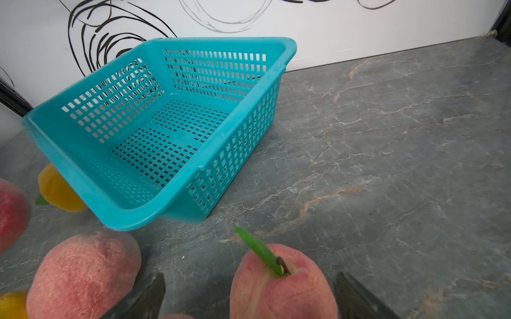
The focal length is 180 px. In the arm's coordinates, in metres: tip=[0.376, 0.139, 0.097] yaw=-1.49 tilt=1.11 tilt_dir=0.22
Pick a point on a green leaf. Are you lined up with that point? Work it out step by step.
Green leaf: at (259, 249)
Going straight down, the gripper lands at: (263, 268)
Error right in the image ≈ 0.000 m
Error up in the image ≈ 0.010 m
Image right, in the arm's axes = (cos(yaw), sin(yaw)) = (cos(-1.49), sin(-1.49)) = (0.081, -0.997)
Image up, in the arm's axes = (-sin(yaw), cos(yaw)) = (0.997, 0.081)
Move = error right * image right + error up * image up = 0.000 * (0.081, -0.997) + 0.010 * (0.997, 0.081) = (0.010, 0.001) m
Goal = tip + move = (0.376, 0.139) + (0.010, 0.001) = (0.386, 0.140) m
Distance to move = sqrt(0.010^2 + 0.001^2) = 0.010 m
Lined up (within 0.02 m)? 0.010 < 0.02, so yes
